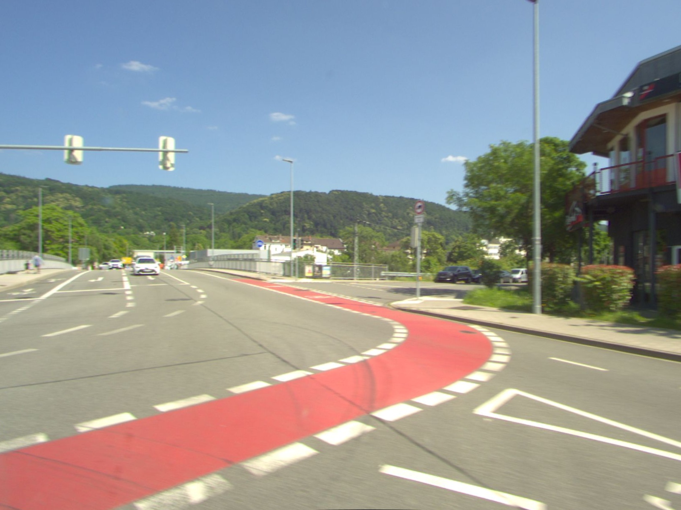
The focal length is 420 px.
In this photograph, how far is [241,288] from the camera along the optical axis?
2268 centimetres

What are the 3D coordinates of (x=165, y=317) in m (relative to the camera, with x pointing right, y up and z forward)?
(-4.59, -1.60, 11.30)

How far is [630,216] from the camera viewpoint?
15.8 meters

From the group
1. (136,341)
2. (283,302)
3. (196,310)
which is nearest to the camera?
(136,341)

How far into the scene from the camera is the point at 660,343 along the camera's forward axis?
7.75m

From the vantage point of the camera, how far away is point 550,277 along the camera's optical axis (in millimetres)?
12093

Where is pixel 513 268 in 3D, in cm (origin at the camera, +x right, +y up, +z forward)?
(2267, -168, 5340)

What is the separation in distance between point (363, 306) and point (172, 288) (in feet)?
37.6

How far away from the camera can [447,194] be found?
72.6 feet

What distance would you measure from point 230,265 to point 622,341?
4880 cm

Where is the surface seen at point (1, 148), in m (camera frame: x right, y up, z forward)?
(-11.72, 3.55, 15.33)

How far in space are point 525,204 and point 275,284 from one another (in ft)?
50.9

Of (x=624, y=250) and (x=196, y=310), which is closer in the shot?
(x=196, y=310)

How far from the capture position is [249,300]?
16492 mm

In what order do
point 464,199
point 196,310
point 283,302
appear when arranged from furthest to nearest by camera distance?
point 464,199
point 283,302
point 196,310

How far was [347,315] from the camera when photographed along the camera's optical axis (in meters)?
12.5

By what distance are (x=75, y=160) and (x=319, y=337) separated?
13166 millimetres

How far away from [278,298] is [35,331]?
909 cm

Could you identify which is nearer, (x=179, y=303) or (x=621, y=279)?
(x=621, y=279)

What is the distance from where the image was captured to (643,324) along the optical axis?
32.5 feet

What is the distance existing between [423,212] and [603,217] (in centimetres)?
984

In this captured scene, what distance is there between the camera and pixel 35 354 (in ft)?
23.0

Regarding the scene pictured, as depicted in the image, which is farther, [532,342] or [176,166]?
[176,166]
